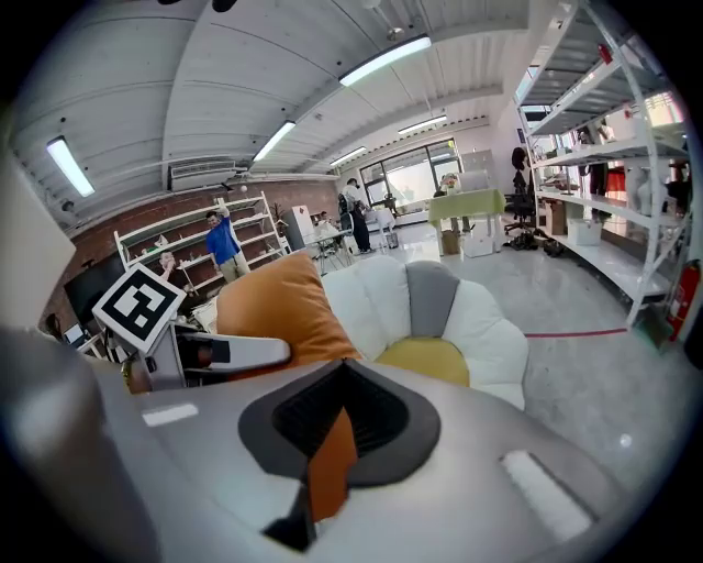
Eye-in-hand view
(1) How much distance separates the camera from the seat at (472, 320), in m? A rough figure will do. Answer in JSON.
Solution: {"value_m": 0.5}
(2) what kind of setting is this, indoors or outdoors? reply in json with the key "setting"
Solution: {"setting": "indoors"}
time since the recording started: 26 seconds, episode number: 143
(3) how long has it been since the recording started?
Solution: it's been 26 seconds since the recording started.
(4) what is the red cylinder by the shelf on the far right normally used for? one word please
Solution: firefighting
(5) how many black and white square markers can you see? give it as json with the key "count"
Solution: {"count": 1}
(6) Distance from pixel (414, 244) to the seat at (472, 320), in m? A rough figure will do. Answer in JSON.
Solution: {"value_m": 2.8}
(7) Which one's nearer, pixel (414, 244) or pixel (269, 223)? Answer in JSON.
Solution: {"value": "pixel (414, 244)"}
(8) Compare pixel (198, 263) with pixel (260, 188): which one is closer to the camera? Answer in JSON.
Solution: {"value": "pixel (198, 263)"}
